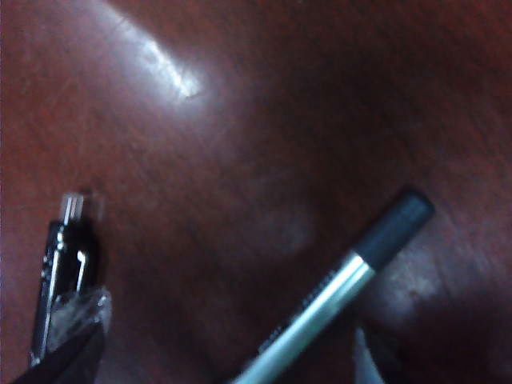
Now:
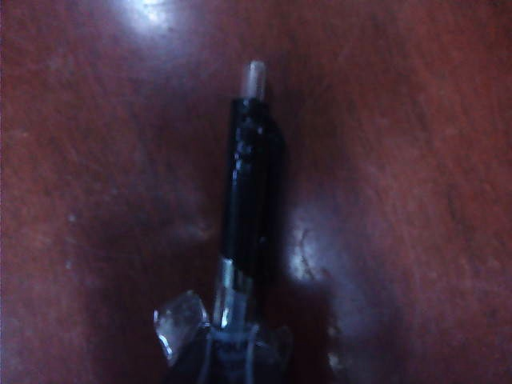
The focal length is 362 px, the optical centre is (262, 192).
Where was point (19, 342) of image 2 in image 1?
out of view
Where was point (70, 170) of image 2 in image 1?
out of view
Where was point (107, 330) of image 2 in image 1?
out of view
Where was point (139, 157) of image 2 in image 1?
out of view
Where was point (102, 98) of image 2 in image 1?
out of view
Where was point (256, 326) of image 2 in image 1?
on the gripper
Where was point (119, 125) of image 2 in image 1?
out of view
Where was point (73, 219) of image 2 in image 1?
out of view
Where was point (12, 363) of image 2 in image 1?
out of view
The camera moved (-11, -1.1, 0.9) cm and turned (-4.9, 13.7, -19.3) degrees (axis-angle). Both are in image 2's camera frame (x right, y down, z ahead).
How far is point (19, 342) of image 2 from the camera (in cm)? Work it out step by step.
Same point in image 1: out of view, so can't triangulate
Estimated depth ≈ 10.4 cm
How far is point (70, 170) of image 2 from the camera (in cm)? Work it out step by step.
Same point in image 1: out of view, so can't triangulate
Estimated depth ≈ 10.2 cm
